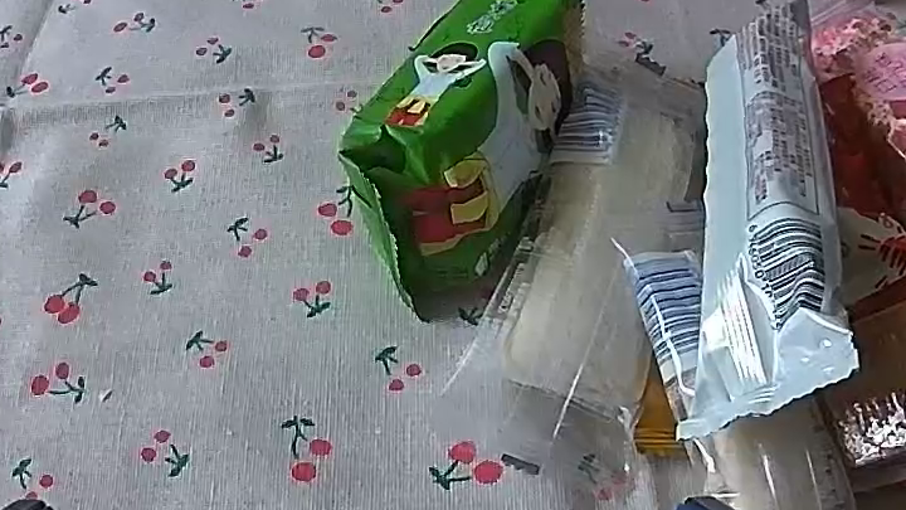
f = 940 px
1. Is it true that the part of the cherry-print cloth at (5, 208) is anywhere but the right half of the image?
yes
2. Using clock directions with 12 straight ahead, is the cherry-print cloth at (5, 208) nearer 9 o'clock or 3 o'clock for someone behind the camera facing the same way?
9 o'clock
